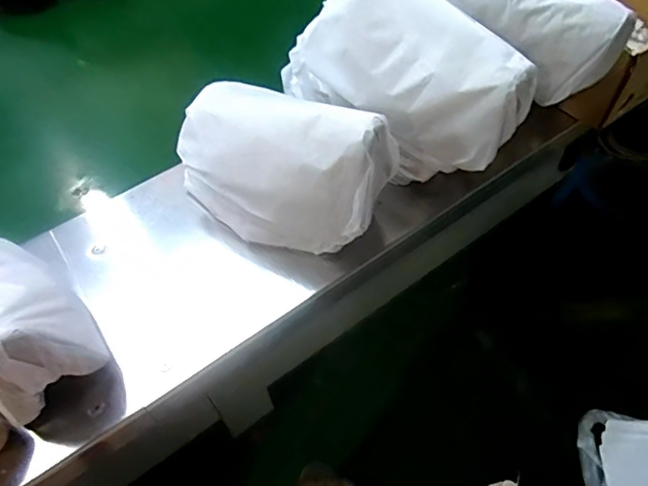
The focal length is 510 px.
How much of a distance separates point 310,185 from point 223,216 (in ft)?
0.40

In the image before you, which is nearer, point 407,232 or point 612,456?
point 407,232

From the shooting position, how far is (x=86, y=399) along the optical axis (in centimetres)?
43.9

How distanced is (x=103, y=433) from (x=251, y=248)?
0.21 metres

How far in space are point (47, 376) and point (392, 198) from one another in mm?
353

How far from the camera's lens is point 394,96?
0.45 m

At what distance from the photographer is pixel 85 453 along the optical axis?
0.41 meters

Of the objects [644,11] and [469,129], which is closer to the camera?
[469,129]

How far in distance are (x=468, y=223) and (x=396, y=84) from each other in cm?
64.0

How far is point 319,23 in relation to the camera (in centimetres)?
47.6

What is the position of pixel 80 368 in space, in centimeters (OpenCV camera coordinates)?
(-19.3, 10.0, 40.3)

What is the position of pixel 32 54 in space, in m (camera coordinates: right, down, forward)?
(-0.439, -0.284, 0.768)

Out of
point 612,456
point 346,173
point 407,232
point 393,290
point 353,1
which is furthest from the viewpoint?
point 393,290

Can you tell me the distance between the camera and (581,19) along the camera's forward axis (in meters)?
0.42

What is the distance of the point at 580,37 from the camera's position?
42.4 centimetres

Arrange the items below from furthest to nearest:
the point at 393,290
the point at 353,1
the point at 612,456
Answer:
1. the point at 393,290
2. the point at 612,456
3. the point at 353,1

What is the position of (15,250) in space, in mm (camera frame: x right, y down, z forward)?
(-288, 7, 474)

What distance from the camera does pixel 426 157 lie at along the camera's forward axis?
484mm

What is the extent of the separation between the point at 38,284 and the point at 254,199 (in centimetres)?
19.3

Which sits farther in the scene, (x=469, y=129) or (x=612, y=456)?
(x=612, y=456)

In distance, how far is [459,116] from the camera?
1.406 feet

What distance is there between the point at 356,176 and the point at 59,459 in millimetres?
326

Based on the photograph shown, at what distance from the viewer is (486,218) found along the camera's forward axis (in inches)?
42.29
